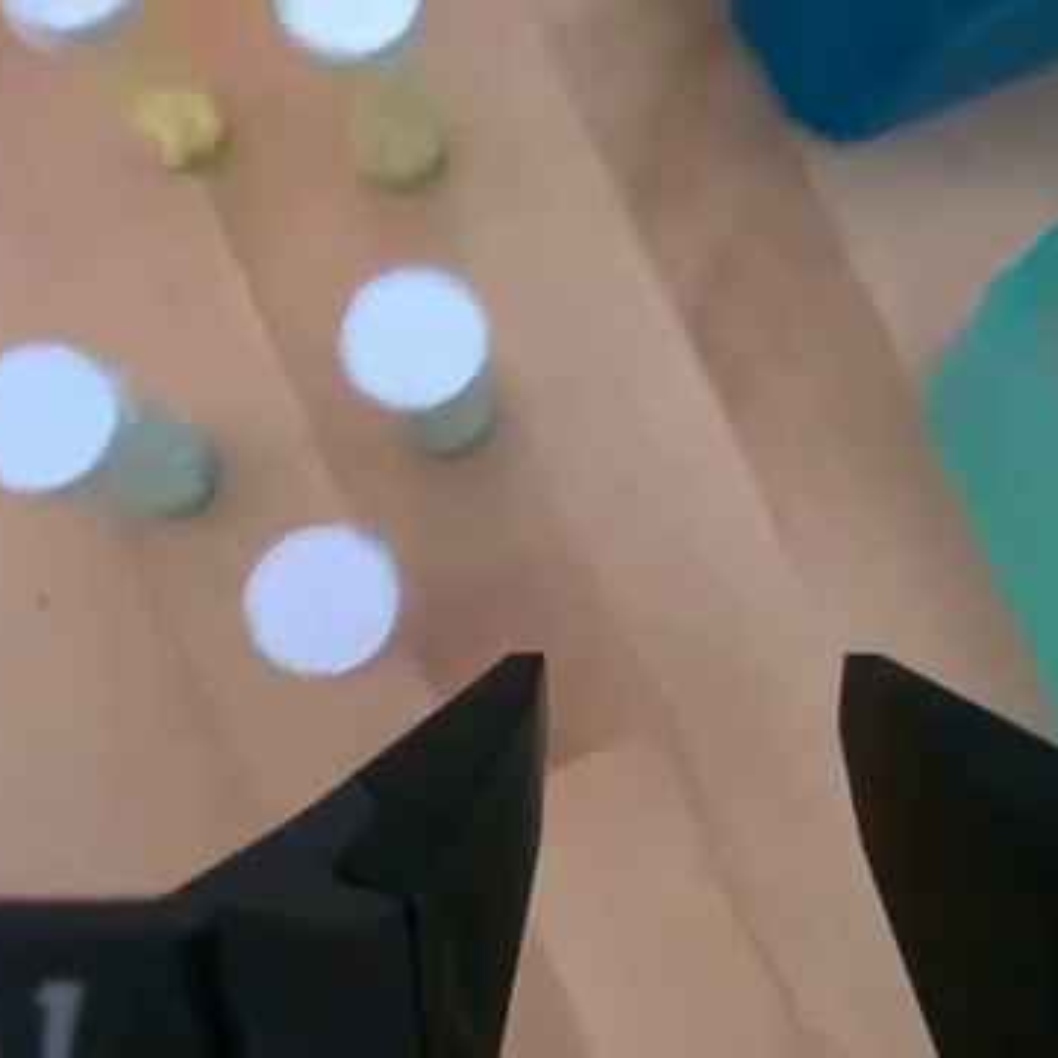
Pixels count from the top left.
Camera distance of the small pale bottle at pixel (63, 439)?
A: 72 cm
B: 17 cm
C: 34 cm
D: 8 cm
Answer: B: 17 cm
Need depth of the white cap at pixel (324, 583) from the camera.
A: 17 cm
B: 12 cm
Answer: A: 17 cm
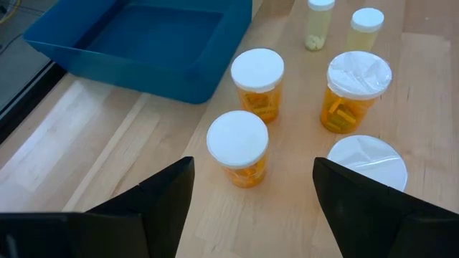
Camera distance of the dark blue tray?
A: 20 cm
B: 34 cm
Answer: B: 34 cm
Need depth of the white cap at pixel (257, 67) from the camera.
A: 13 cm
B: 20 cm
Answer: B: 20 cm
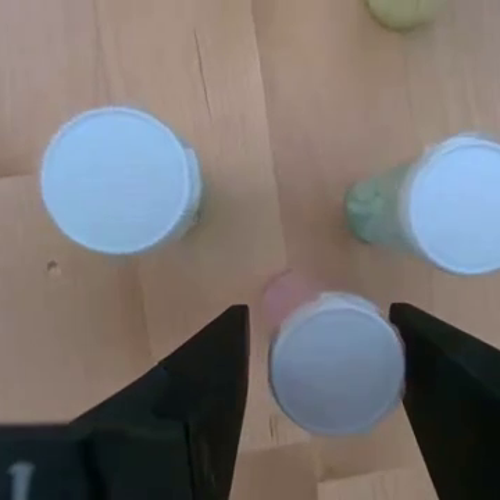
Camera distance of the white cap at pixel (121, 172)?
A: 8 cm
B: 12 cm
Answer: A: 8 cm
